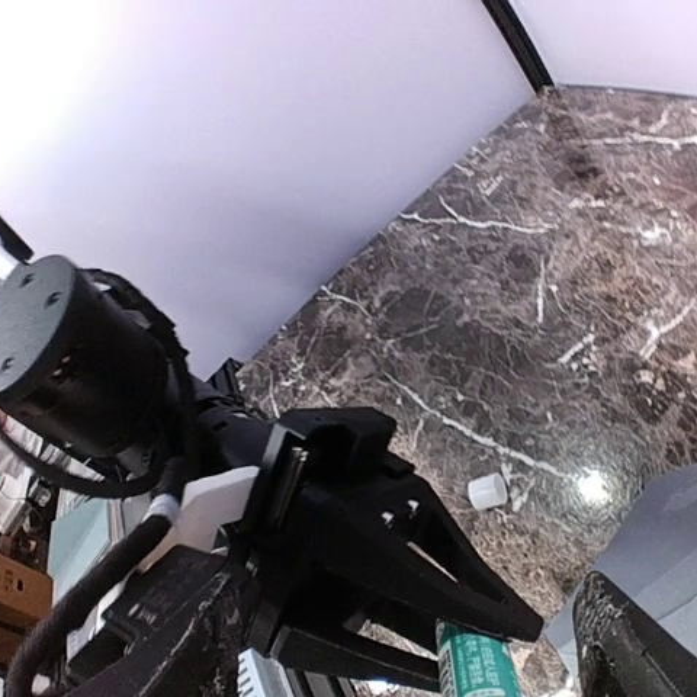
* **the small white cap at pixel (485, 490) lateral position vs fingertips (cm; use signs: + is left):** -5.7
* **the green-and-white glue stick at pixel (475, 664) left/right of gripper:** right
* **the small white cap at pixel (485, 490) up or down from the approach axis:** down
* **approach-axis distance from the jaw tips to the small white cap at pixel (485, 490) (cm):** 21.1
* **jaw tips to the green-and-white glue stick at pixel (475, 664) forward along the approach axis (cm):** 0.9
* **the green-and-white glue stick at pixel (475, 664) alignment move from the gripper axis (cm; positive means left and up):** -1.9, -4.6
